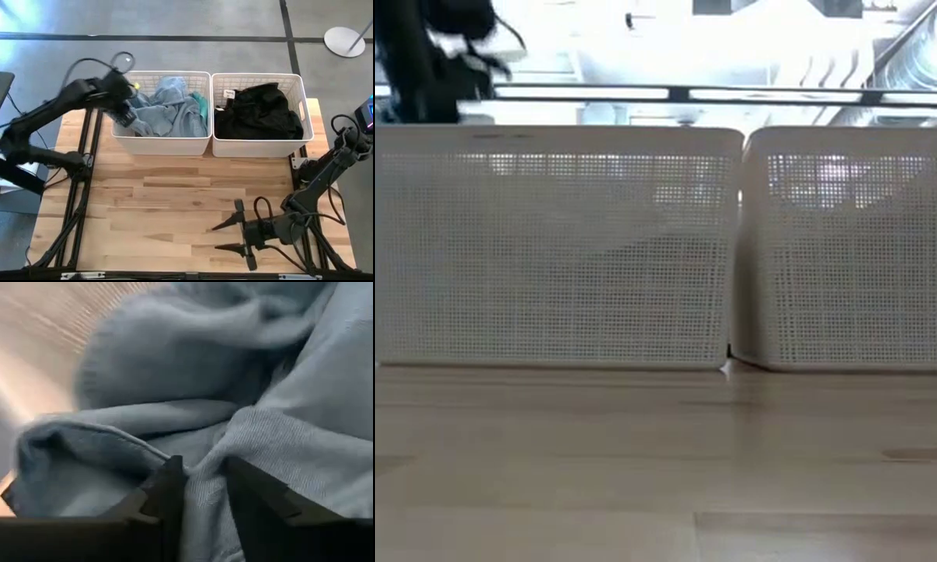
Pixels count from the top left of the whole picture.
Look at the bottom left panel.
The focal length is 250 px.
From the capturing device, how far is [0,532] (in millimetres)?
33

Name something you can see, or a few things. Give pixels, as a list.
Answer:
- blue-grey cloth [261,374]

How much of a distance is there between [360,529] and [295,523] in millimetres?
19

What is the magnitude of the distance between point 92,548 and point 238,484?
6.1 cm

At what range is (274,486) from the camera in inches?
2.92

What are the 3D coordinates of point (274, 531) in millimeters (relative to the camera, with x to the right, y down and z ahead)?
(22, 28, 63)

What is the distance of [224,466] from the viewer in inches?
4.10

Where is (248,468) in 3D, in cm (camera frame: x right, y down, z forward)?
(2.2, 1.6, 9.0)

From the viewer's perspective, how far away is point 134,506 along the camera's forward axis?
0.205 feet

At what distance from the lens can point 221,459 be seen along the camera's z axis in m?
0.10

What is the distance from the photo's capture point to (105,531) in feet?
0.11

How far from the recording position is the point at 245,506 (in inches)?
3.21

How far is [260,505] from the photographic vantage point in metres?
0.07
